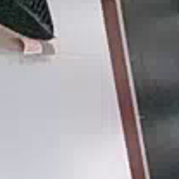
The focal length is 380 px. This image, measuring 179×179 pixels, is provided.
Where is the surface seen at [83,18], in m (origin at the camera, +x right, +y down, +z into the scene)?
(-0.006, -0.113, 0.629)

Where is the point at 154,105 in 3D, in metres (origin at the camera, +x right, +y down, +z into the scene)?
(0.650, 0.163, 3.808)

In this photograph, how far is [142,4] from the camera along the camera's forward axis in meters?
4.029

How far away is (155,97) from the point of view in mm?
3912

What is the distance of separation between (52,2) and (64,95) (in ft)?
0.428

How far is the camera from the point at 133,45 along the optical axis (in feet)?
11.605

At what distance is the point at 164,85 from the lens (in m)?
4.300

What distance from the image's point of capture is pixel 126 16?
11.538 feet

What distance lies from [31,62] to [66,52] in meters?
0.085

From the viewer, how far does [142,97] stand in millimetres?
3468

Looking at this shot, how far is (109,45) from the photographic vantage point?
9.838 feet

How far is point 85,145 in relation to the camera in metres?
0.555

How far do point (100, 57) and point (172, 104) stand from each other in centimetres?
403.0

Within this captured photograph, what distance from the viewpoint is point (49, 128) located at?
1.591 ft

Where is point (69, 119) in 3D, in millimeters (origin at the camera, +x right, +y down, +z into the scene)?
(-24, 41, 532)

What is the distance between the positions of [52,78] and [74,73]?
6.0cm
